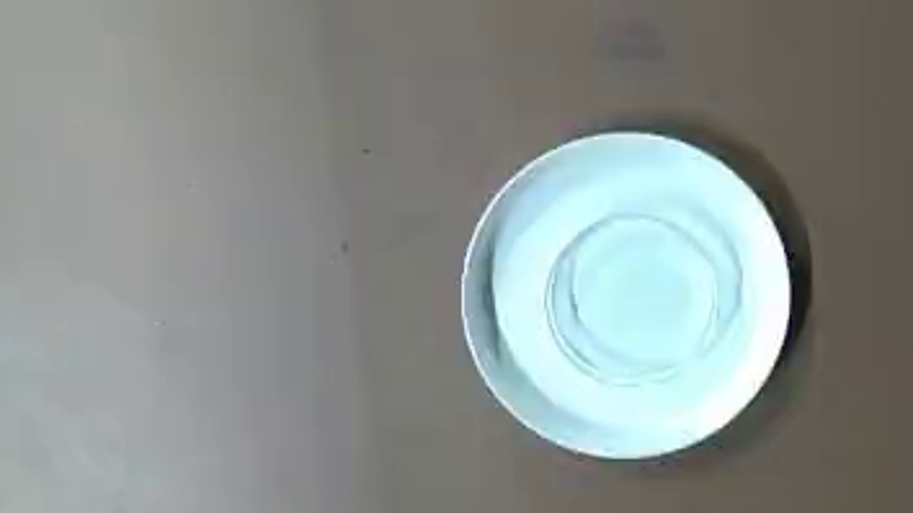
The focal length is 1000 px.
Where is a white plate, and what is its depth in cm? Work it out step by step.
Position in the image: (625, 277)
Endpoints: (462, 295), (787, 295)
Apparent size = 787 - 462 = 325 px
Real size ≈ 18.4 cm
Depth = focal length · real size / apparent size = 1000 · 18.4 / 325 = 56.6 cm
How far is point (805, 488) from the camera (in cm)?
59.6
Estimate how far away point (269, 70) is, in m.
0.56
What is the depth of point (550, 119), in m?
0.57
